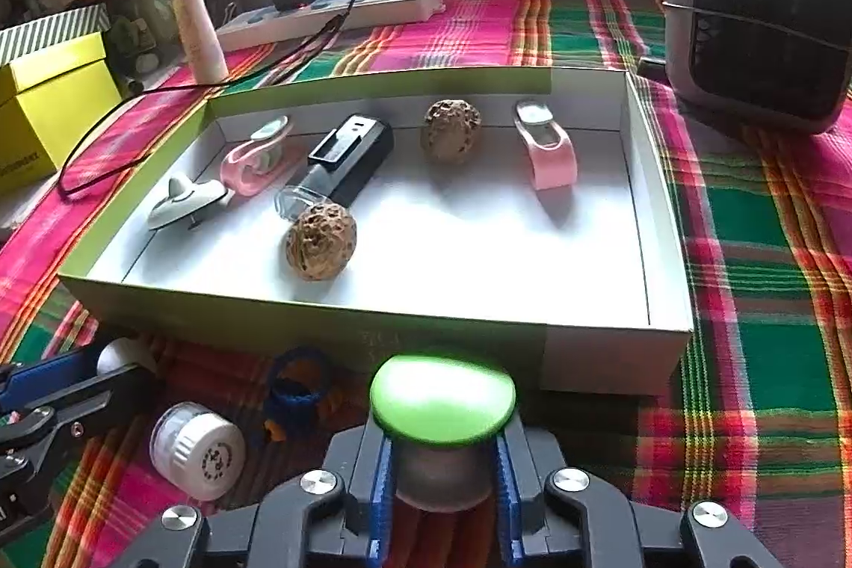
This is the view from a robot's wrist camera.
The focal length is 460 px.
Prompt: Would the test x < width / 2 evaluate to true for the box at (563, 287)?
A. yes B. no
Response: B

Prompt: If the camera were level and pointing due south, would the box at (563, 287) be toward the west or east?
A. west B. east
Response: A

